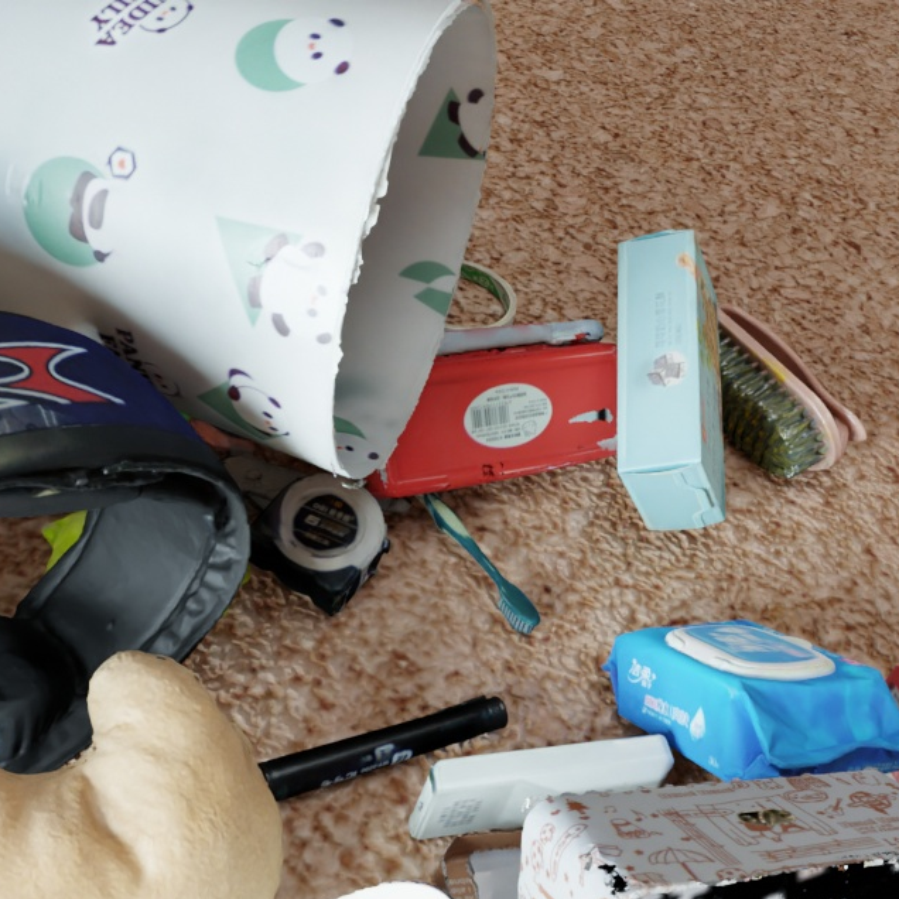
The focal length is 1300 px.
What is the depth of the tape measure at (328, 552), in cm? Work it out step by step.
Endpoints: (271, 500), (374, 572)
Real span ≈ 6.8 cm
Span in pixels = √((374 − 271)² + (572 − 500)²) = 126 px
Distance = focal length × real span ÷ span in pixels = 1300 × 6.8 ÷ 126 = 70.2 cm
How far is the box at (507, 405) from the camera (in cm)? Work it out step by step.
Endpoints: (367, 479), (616, 447)
Real span ≈ 15.3 cm
Span in pixels = √((616 − 367)² + (479 − 447)²) = 251 px
Distance = focal length × real span ÷ span in pixels = 1300 × 15.3 ÷ 251 = 79.2 cm
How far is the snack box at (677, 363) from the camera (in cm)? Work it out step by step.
Endpoints: (669, 230), (667, 531)
Real span ≈ 18.4 cm
Span in pixels = √((669 − 667)² + (531 − 230)²) = 301 px
Distance = focal length × real span ÷ span in pixels = 1300 × 18.4 ÷ 301 = 79.5 cm
